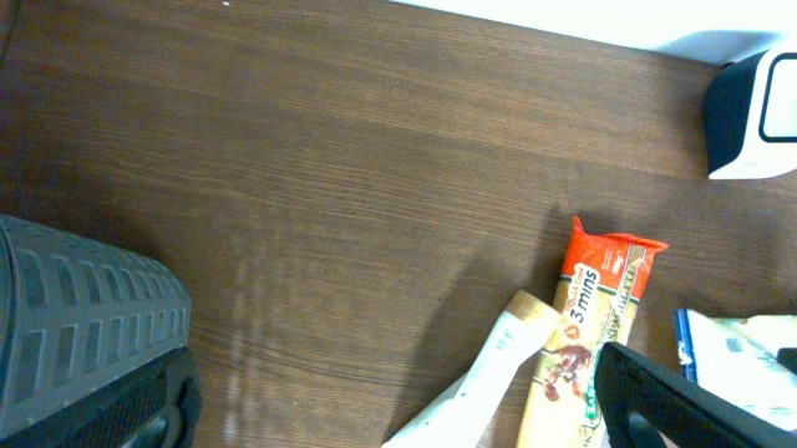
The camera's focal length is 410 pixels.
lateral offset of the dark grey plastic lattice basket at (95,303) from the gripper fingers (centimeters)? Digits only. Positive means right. -18.1
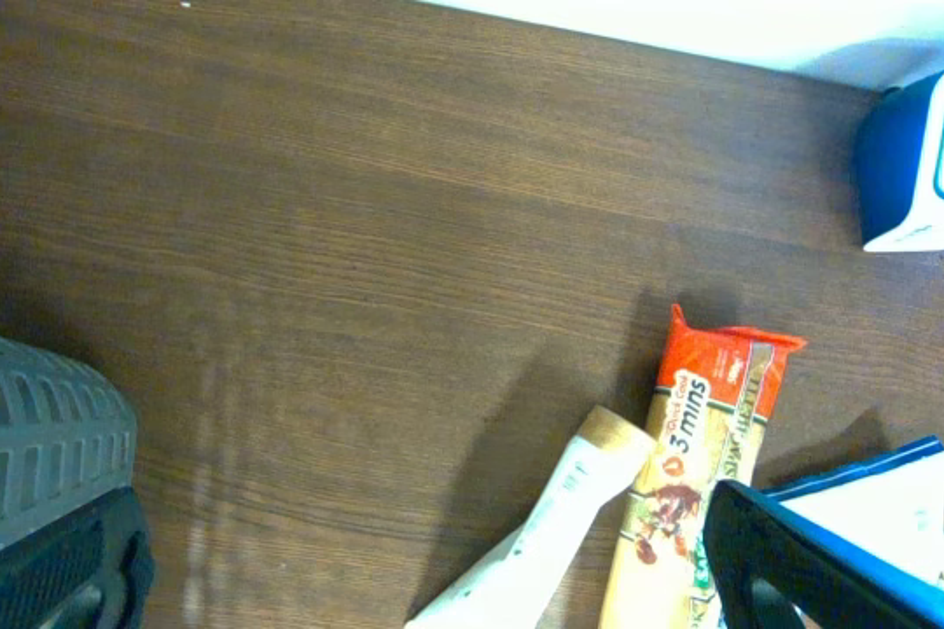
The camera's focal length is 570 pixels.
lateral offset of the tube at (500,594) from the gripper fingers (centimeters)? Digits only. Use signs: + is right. 4.7
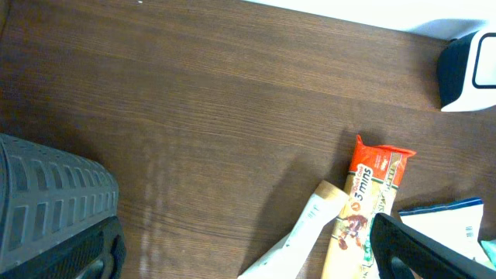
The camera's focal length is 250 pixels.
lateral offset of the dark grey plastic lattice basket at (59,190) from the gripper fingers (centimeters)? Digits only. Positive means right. -16.5
